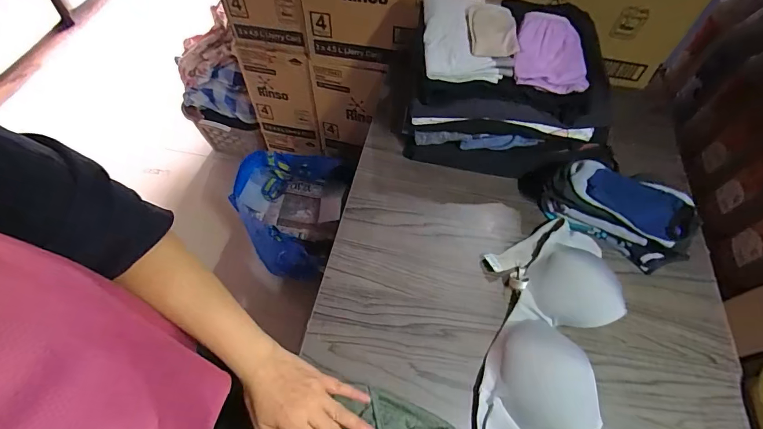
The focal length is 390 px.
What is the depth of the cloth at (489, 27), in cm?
64.1
